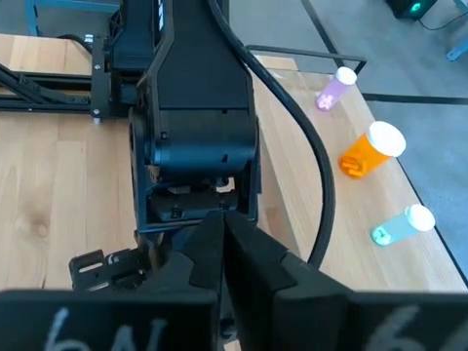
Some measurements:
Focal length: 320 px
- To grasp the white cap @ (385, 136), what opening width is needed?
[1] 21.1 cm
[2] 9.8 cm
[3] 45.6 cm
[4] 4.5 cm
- 4
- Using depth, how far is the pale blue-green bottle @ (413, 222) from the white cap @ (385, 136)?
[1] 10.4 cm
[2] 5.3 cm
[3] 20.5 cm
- 1
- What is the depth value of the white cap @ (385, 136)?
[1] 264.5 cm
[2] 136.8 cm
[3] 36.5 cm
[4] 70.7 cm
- 3
